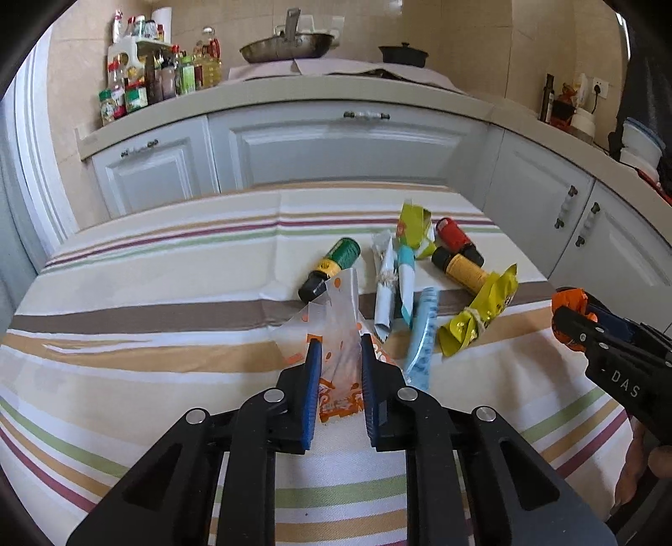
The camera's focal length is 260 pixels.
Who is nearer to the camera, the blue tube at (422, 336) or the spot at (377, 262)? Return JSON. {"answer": "blue tube at (422, 336)"}
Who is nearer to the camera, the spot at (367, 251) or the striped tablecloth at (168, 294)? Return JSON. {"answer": "striped tablecloth at (168, 294)"}
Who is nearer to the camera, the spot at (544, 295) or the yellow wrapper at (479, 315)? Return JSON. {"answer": "yellow wrapper at (479, 315)"}
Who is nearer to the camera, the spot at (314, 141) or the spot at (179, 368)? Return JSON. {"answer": "spot at (179, 368)"}
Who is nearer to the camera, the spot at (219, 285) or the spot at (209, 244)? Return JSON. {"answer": "spot at (219, 285)"}
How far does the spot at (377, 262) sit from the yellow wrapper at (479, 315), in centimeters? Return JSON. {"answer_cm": 9.8}
